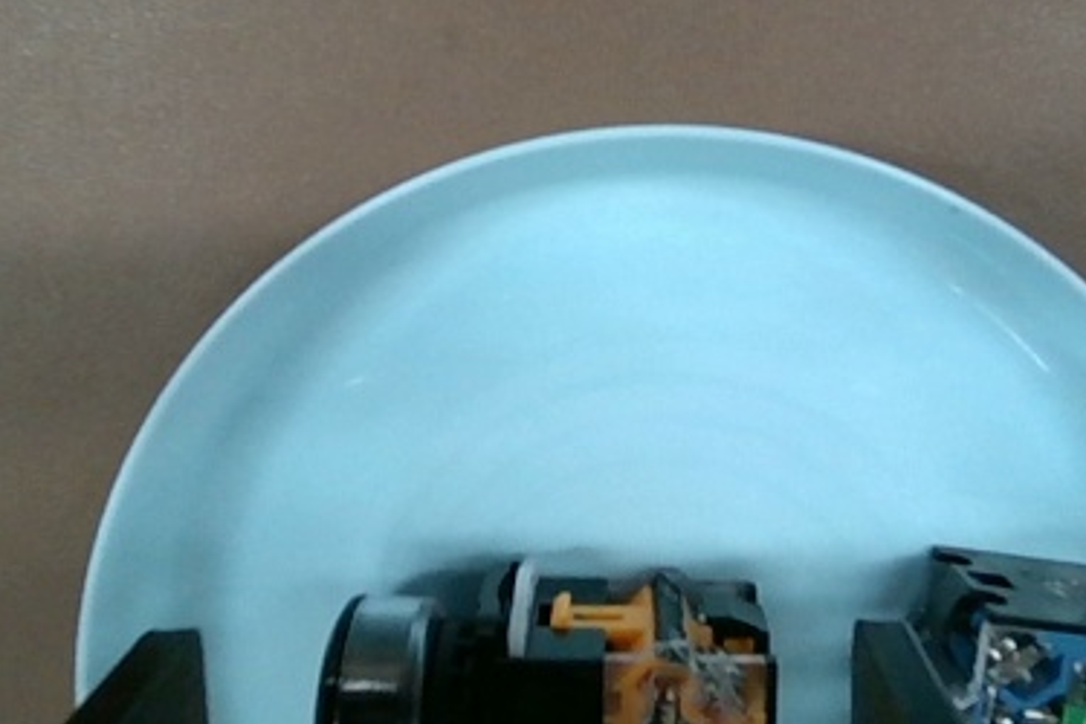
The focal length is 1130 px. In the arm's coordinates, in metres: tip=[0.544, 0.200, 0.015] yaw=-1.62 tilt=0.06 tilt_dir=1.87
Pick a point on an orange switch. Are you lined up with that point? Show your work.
Orange switch: pixel (589, 710)
Spot straight below the gripper: (535, 651)
Offset right in the picture ≈ 0.008 m
Offset up in the picture ≈ -0.006 m
Picture right, in the arm's axes = (cos(yaw), sin(yaw)) = (cos(-1.62), sin(-1.62)) = (-0.049, -0.999)
Picture up, in the arm's axes = (-sin(yaw), cos(yaw)) = (0.999, -0.049)
Move = offset right × picture right + offset up × picture up = 0.008 × (-0.049, -0.999) + (-0.006) × (0.999, -0.049) = (-0.006, -0.008) m
New position = tip + move = (0.544, 0.200) + (-0.006, -0.008) = (0.538, 0.192) m
Length of the move = √((-0.006)² + (-0.008)²) = 0.010 m
Lined up (within 0.02 m)? 0.010 < 0.02, so yes
